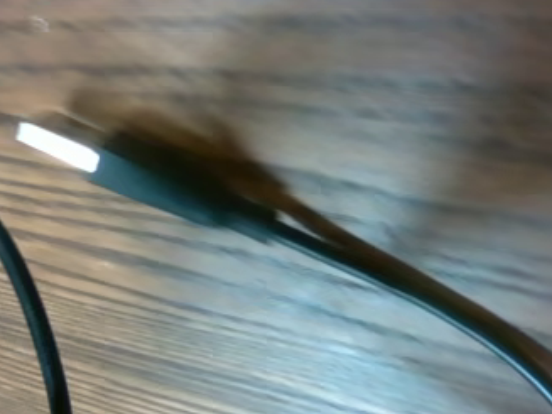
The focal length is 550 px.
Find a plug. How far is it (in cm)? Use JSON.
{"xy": [135, 164], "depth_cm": 11.2}
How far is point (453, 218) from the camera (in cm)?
9.8
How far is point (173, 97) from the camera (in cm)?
10.3
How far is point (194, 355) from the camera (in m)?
0.145
